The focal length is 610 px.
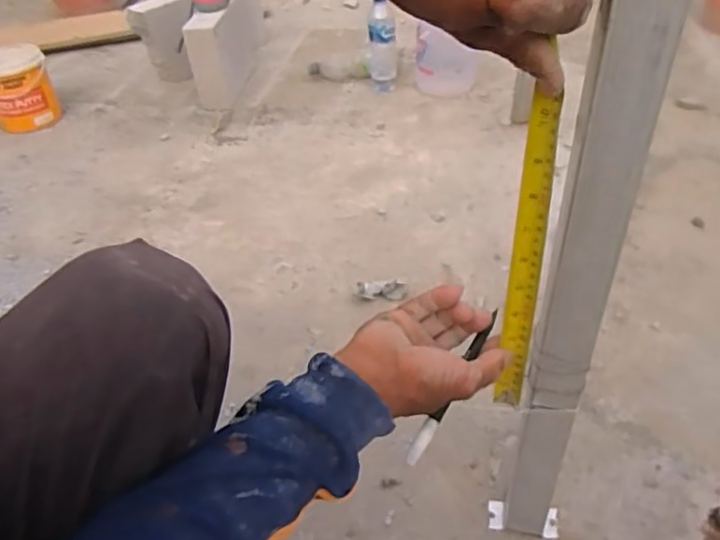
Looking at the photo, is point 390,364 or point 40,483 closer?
point 40,483

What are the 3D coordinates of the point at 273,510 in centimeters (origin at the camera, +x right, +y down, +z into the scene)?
(-5.1, 14.0, 35.5)

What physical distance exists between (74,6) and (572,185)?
2.394 m

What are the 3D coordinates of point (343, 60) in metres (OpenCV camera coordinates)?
(-0.046, -0.569, 1.658)

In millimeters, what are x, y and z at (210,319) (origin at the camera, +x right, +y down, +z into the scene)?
(-88, 29, 357)

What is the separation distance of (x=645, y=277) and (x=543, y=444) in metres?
0.536

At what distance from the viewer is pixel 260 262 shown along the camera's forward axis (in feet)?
3.446

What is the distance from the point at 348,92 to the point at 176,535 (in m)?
1.399

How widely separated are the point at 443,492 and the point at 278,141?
3.063 ft

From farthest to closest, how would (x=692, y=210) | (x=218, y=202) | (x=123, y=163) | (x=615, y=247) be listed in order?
(x=123, y=163) > (x=218, y=202) > (x=692, y=210) > (x=615, y=247)

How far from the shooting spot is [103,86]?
5.760 feet

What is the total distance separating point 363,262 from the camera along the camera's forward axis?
3.348 ft

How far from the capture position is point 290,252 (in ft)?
3.500

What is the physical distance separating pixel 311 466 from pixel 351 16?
6.875 feet

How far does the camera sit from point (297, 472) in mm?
367

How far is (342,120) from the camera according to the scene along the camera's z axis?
4.757 feet

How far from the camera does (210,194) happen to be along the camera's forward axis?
123.9cm

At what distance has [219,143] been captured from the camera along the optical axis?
4.667ft

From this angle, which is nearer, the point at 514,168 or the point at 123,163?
the point at 514,168

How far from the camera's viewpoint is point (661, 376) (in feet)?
2.661

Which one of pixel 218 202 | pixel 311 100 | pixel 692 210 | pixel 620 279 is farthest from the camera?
pixel 311 100

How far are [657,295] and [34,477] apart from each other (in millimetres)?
874

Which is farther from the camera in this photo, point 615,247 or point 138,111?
point 138,111
